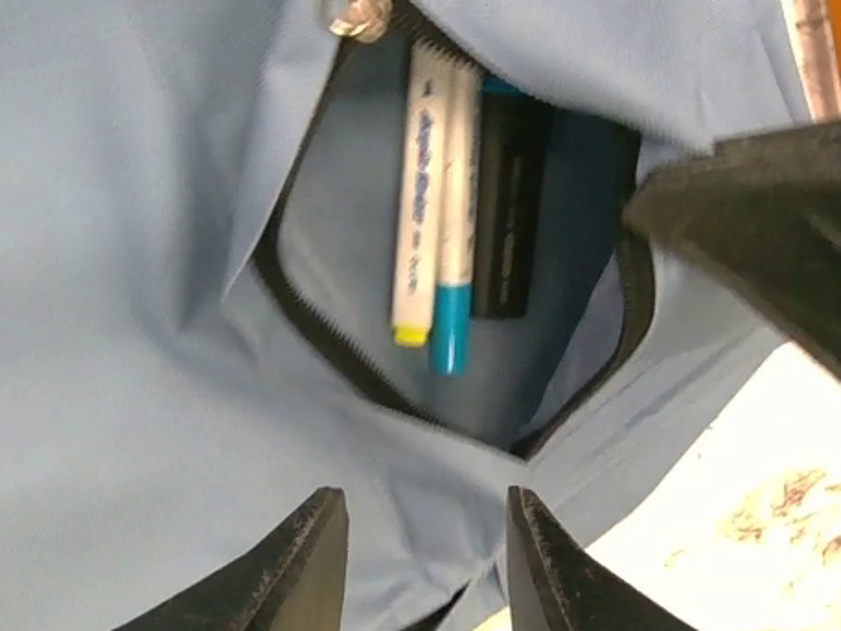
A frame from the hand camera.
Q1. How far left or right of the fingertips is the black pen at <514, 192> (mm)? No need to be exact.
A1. Right by 25 mm

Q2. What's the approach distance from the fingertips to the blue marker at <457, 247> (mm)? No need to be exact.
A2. 119 mm

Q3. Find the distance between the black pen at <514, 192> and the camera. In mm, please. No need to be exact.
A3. 259 mm

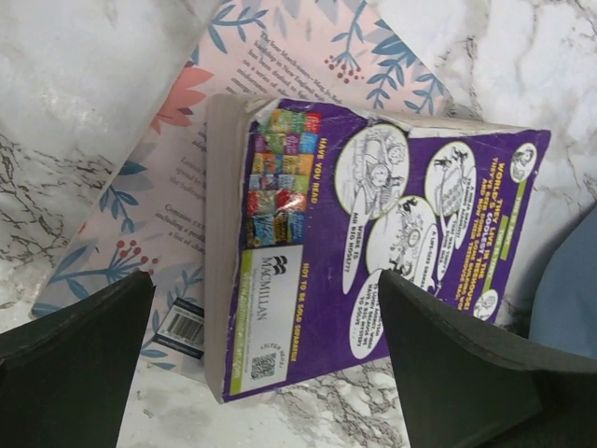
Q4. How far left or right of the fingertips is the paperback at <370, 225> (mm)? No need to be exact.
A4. Right by 47 mm

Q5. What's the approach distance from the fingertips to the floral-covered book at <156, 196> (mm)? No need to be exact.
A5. 40 mm

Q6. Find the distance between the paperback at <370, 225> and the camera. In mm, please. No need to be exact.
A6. 185 mm

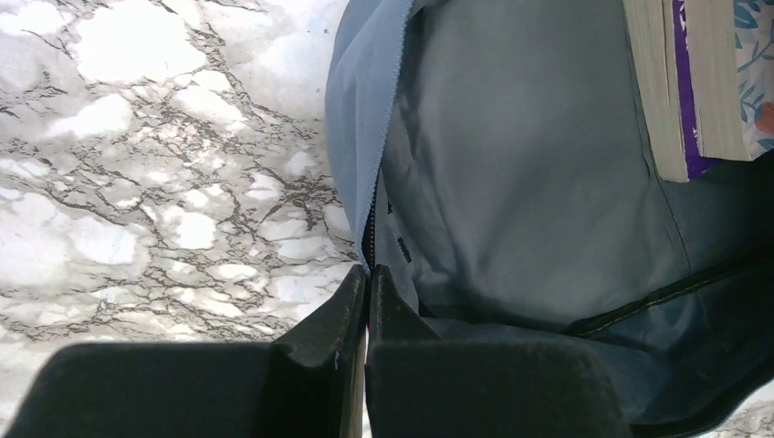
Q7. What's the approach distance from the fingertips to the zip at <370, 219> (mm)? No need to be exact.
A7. 9 mm

